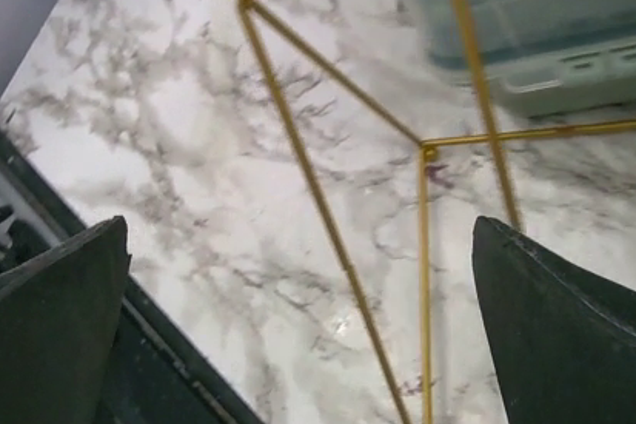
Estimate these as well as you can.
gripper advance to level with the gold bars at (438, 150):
7.2 inches.
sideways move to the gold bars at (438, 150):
3.3 inches right.
